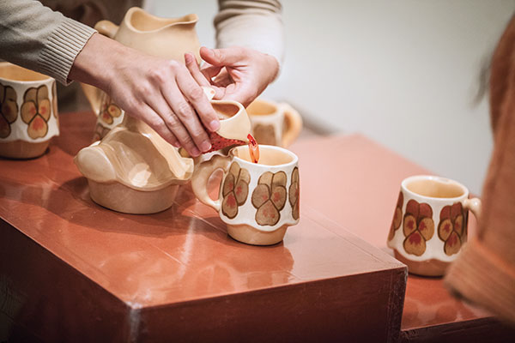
distance from camera to the knitted cuff @ x=63, y=49 (m): 1.26
